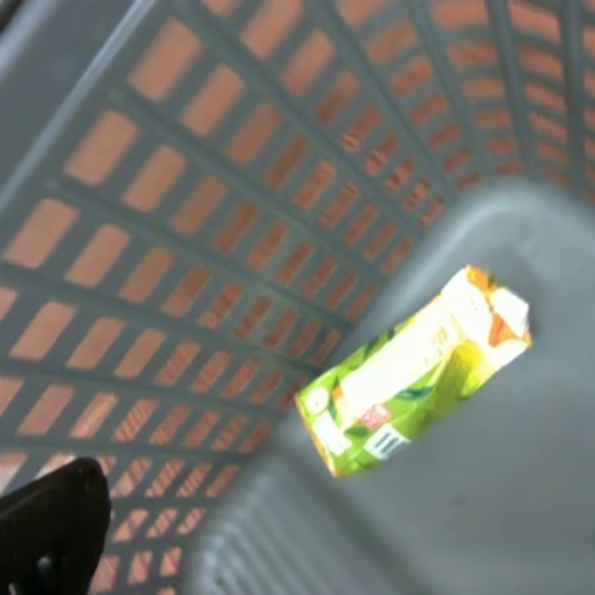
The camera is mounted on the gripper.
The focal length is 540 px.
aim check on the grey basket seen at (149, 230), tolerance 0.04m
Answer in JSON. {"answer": false}
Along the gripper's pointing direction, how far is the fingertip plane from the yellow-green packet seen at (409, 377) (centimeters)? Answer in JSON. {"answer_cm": 16.8}
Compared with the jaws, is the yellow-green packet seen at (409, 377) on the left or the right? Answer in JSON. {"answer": "right"}
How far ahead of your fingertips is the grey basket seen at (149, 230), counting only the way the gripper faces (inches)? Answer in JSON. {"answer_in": 5.1}
